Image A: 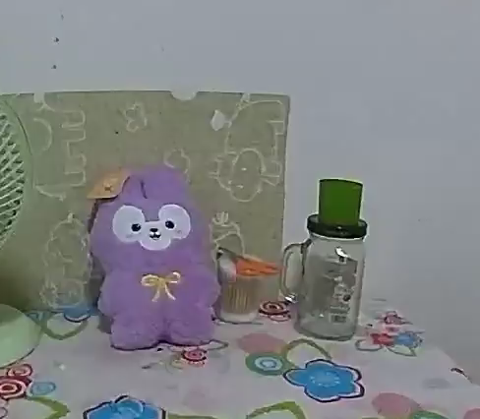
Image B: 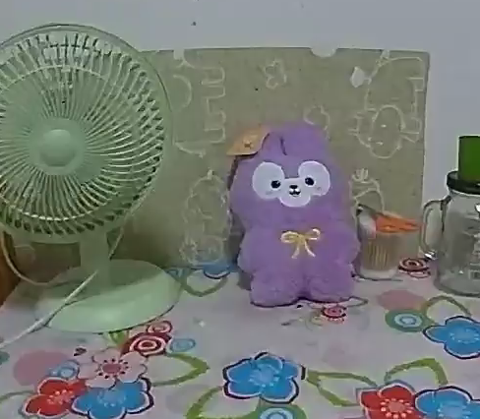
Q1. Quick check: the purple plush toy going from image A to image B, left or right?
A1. right

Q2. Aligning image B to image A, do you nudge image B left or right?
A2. left

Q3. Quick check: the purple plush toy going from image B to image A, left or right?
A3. left

